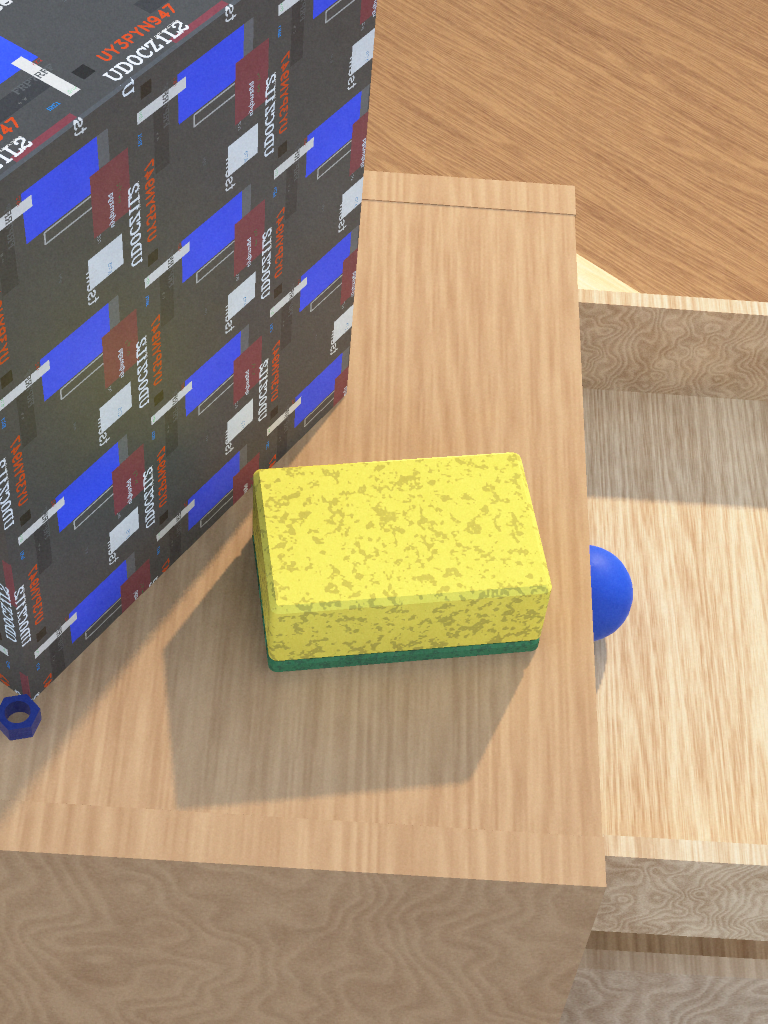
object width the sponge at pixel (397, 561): 2.7 in
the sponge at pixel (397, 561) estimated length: 3.9 in
